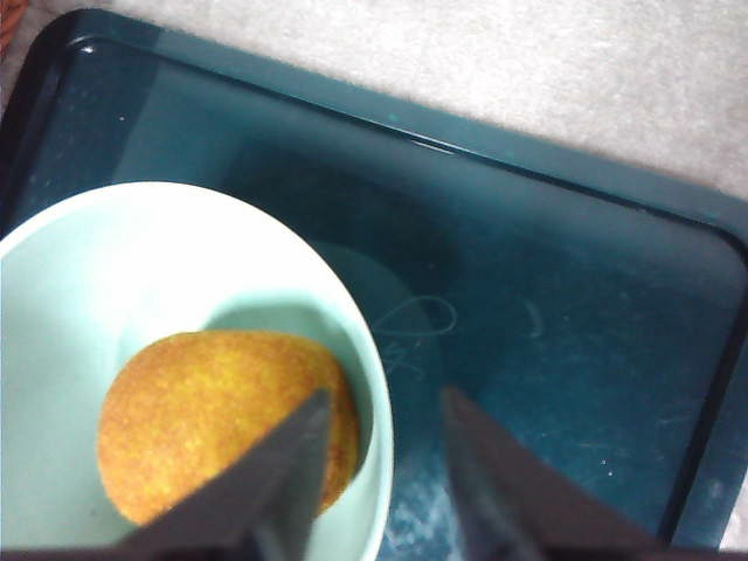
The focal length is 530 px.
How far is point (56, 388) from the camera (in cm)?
16.0
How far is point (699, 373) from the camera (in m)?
0.152
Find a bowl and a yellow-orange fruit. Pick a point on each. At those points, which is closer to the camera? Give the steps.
Bowl: pixel (70, 303), depth ~ 15.5 cm
Yellow-orange fruit: pixel (209, 421), depth ~ 12.9 cm
Compare the depths: 12.9 < 15.5
Closer: yellow-orange fruit
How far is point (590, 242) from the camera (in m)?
0.161
